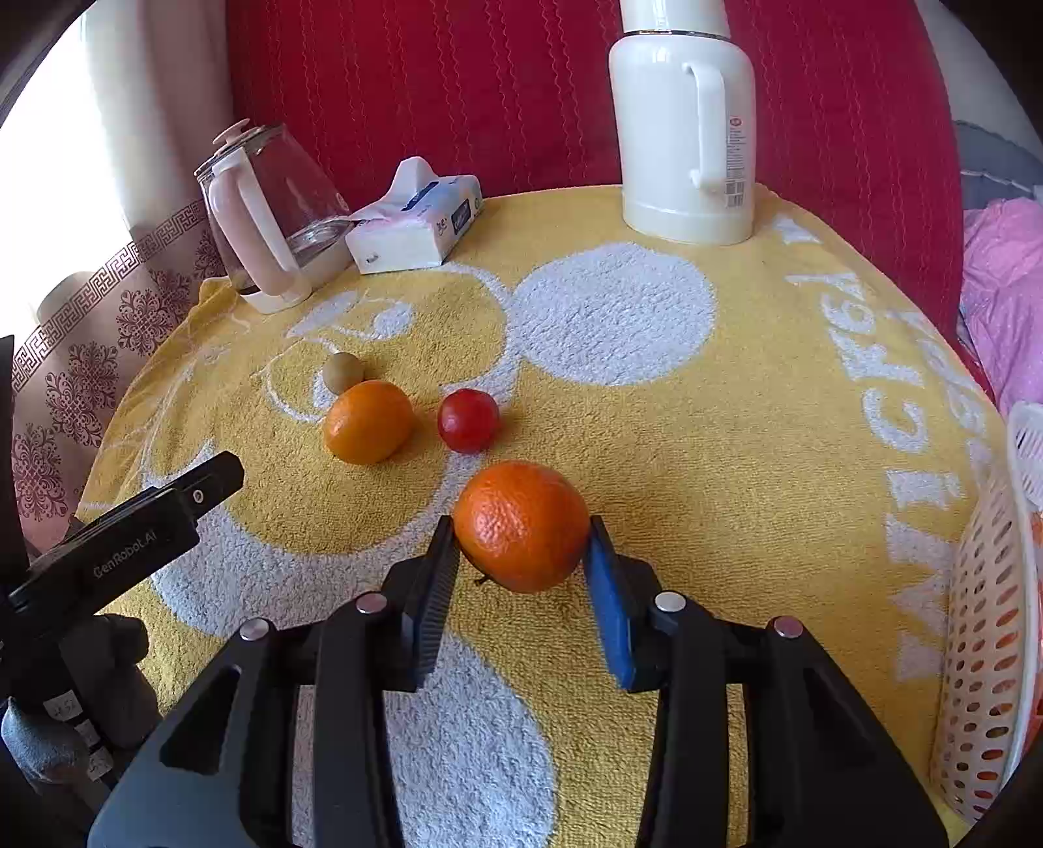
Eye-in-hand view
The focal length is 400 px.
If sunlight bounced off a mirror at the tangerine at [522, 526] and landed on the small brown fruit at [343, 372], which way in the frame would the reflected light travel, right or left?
left
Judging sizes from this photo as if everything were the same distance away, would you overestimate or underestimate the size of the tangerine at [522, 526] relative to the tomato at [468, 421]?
overestimate
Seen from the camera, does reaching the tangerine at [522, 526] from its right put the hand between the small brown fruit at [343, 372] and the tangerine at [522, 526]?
no
